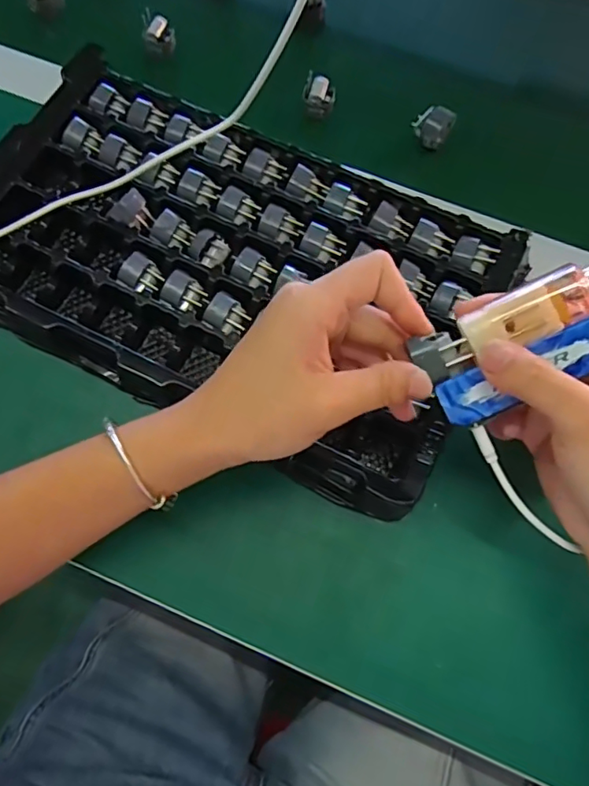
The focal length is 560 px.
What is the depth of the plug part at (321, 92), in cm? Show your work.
Edge pixels: (318, 74), (318, 118)
Real size ≈ 3.6 cm
Apparent size = 118 − 74 = 44 px
Distance from the camera = focal length × real size / apparent size = 560 × 3.6 / 44 = 45.8 cm
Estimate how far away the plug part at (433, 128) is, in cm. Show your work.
Edge pixels: (446, 108), (422, 147)
Real size ≈ 3.7 cm
Apparent size = √((446 − 422)² + (147 − 108)²) = 46 px
Distance from the camera = focal length × real size / apparent size = 560 × 3.7 / 46 = 45.0 cm
